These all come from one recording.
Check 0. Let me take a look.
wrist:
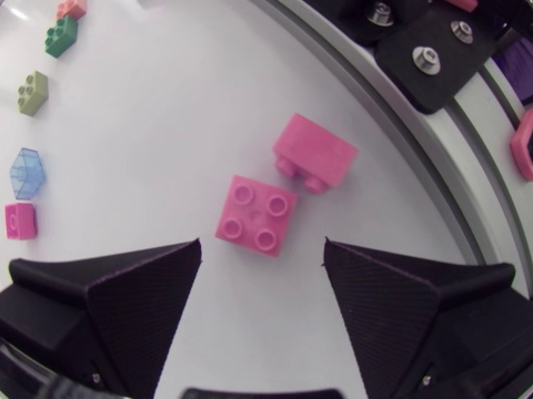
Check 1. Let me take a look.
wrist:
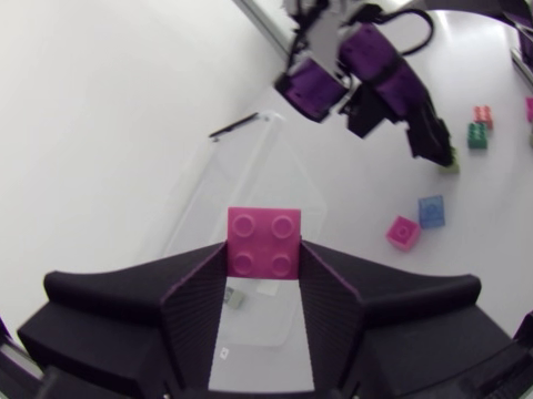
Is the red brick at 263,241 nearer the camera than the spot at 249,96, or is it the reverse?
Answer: the red brick at 263,241
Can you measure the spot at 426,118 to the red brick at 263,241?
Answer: ~0.222 m
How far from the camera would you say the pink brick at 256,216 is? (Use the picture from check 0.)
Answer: ~0.119 m
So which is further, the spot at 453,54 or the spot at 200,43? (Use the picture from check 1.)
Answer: the spot at 200,43
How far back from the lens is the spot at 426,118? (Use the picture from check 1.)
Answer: ~0.213 m
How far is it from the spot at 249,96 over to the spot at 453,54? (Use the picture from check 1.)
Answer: ~0.829 m
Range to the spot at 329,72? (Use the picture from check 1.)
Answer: ~0.214 m
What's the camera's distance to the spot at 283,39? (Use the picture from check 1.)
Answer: ~0.829 m
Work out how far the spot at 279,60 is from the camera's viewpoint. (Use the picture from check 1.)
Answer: ~1.231 m
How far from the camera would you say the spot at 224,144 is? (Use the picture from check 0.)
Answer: ~0.136 m
